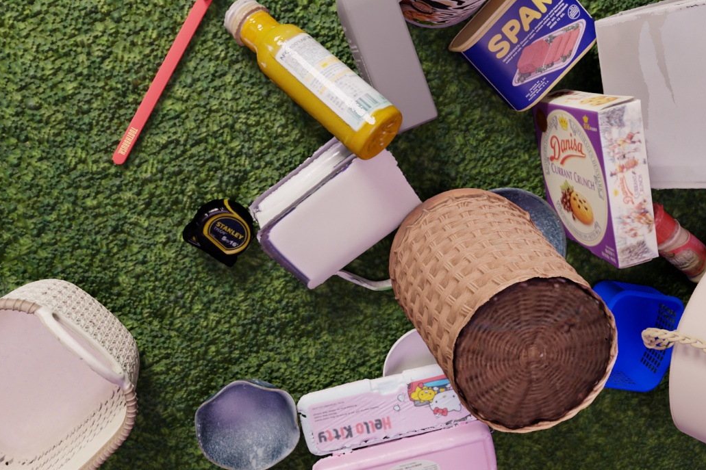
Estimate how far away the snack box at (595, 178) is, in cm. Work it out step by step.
Opposite edges: (586, 92), (610, 263)
Physical size ~ 16.6 cm
Size in pixels = sqrt((610 - 586)**2 + (263 - 92)**2) = 173 px
Focal length ~ 630 px
Depth = focal length * physical size / size in pixels = 630 * 16.6 / 173 = 60.5 cm
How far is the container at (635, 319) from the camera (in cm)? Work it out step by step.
Opposite edges: (637, 284), (637, 391)
Physical size ~ 12.0 cm
Size in pixels = 391 - 284 = 107 px
Depth = focal length * physical size / size in pixels = 630 * 12.0 / 107 = 70.7 cm
